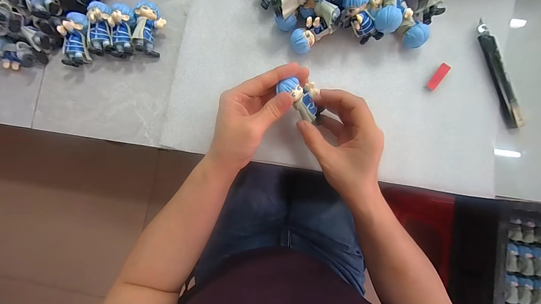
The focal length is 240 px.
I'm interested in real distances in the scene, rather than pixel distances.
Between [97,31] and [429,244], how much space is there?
0.998 m

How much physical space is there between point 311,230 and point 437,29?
1.221ft

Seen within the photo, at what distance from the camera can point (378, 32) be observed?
283 millimetres

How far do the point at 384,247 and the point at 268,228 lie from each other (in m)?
0.236

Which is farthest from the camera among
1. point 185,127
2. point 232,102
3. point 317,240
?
point 317,240

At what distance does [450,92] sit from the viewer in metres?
0.301

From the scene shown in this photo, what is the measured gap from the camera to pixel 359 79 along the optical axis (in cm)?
30.3

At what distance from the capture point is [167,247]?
265 mm

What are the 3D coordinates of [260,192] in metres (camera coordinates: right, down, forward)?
(-0.019, 0.078, 0.465)

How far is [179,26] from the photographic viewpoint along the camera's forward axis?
12.19 inches

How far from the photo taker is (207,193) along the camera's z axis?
0.865ft

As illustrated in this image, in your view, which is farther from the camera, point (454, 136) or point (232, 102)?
point (454, 136)

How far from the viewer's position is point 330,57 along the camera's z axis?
1.002 feet

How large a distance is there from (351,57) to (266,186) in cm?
27.5

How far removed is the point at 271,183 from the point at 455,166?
292 millimetres

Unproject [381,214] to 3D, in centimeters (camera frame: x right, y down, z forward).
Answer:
(12.1, 6.8, 26.1)

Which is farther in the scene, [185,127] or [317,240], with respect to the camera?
[317,240]

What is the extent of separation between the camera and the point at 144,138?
29.9cm

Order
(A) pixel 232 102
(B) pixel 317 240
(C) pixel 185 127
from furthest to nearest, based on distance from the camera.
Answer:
1. (B) pixel 317 240
2. (C) pixel 185 127
3. (A) pixel 232 102

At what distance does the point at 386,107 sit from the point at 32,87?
17.74 inches

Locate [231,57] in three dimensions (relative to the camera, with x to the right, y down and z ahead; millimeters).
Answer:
(-49, -121, 304)

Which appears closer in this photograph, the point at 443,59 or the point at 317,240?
the point at 443,59

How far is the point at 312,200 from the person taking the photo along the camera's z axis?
18.58 inches
